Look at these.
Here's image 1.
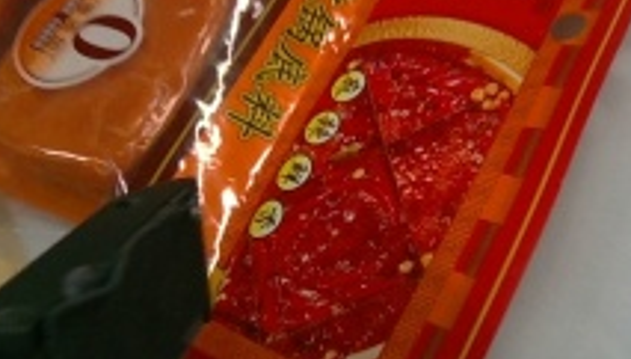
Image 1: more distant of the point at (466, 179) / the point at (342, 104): The point at (342, 104)
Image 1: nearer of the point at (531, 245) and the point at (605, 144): The point at (531, 245)
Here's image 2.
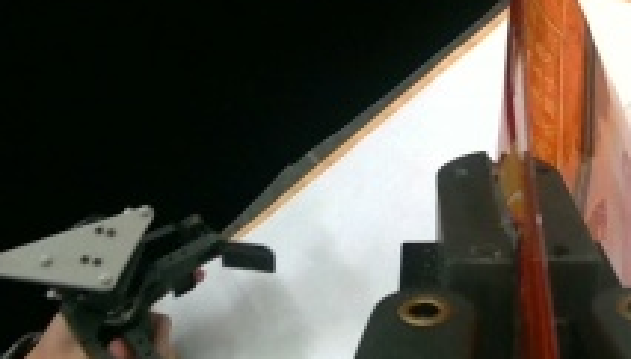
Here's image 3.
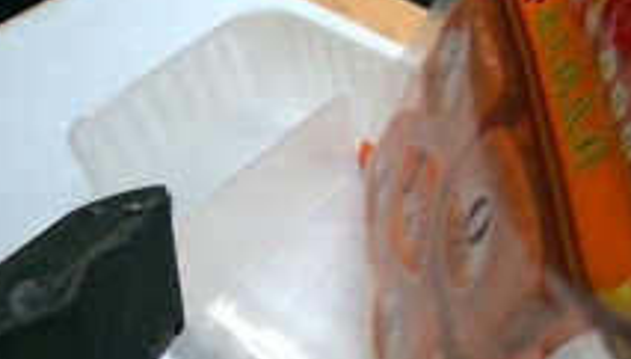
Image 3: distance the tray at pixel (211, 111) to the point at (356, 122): 8.1 centimeters
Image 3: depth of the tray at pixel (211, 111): 37.3 centimeters
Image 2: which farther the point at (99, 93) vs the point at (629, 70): The point at (99, 93)
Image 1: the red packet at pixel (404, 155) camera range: 12.6 centimeters
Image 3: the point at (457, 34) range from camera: 22.3 centimeters
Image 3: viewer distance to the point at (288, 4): 51.7 centimeters
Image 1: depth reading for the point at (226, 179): 14.6 centimeters
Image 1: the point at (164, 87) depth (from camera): 15.7 centimeters
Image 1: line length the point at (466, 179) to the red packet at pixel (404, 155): 1.5 centimeters
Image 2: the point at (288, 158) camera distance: 113.9 centimeters
